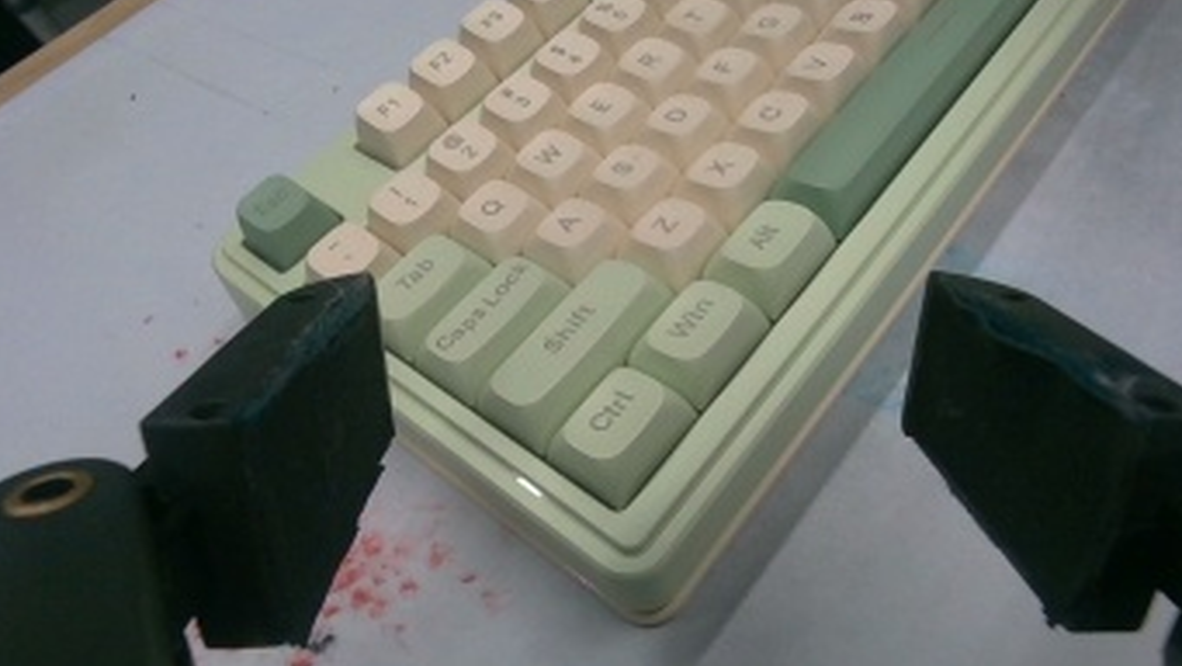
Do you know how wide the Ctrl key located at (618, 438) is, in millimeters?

17 millimeters

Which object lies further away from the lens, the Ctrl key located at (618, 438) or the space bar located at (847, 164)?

The space bar

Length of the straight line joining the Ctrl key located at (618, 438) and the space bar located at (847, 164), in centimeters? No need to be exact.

7 centimeters

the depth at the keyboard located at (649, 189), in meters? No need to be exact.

0.16 meters

